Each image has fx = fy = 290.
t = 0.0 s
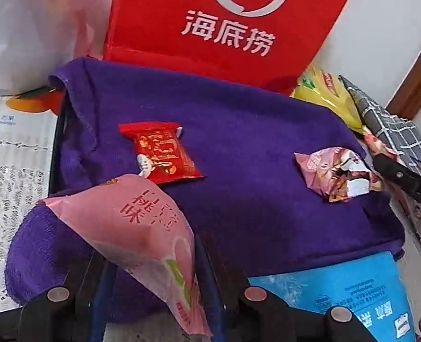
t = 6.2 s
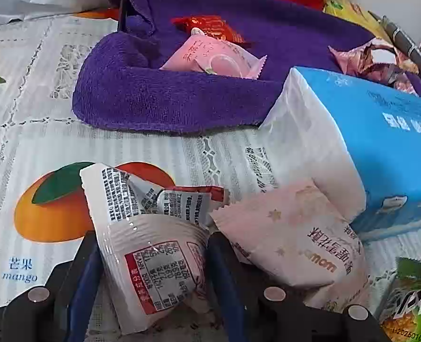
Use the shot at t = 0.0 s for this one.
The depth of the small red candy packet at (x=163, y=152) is 21.8 cm.
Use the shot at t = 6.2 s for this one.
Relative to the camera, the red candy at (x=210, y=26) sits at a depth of 23.2 cm.
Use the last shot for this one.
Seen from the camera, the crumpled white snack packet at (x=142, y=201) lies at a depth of 10.7 cm.
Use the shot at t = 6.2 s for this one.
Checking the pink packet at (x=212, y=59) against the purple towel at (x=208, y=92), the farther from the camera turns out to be the pink packet.
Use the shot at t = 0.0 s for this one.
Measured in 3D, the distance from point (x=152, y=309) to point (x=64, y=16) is 24.5 cm.
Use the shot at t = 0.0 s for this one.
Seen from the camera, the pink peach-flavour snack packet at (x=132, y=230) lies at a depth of 8.6 cm.
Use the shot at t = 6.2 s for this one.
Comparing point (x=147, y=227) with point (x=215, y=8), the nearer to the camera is point (x=147, y=227).
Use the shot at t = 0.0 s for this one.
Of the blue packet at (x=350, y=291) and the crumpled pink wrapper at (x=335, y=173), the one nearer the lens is the blue packet.
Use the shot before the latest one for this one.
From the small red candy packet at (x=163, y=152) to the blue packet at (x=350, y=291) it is 16.4 cm.
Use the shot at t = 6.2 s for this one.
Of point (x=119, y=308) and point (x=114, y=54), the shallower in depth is point (x=119, y=308).
